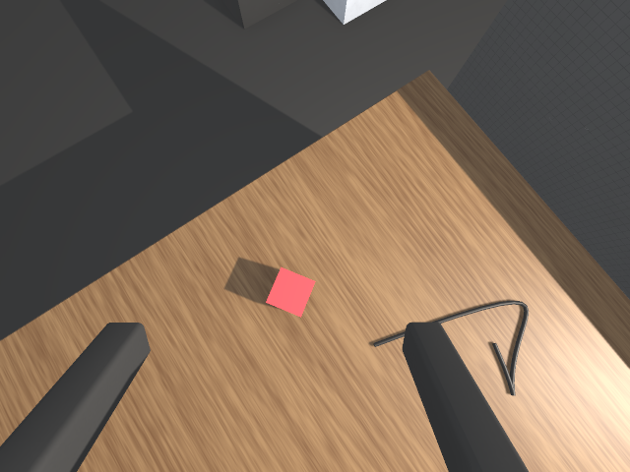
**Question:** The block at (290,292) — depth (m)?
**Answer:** 0.356

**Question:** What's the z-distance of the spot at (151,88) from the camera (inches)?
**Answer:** 47.8

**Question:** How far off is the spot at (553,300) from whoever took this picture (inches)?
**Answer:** 16.1

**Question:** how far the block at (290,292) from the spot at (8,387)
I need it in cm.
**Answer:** 36.2

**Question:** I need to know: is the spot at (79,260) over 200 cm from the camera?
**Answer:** nope

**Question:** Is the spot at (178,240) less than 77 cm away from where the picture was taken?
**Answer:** yep

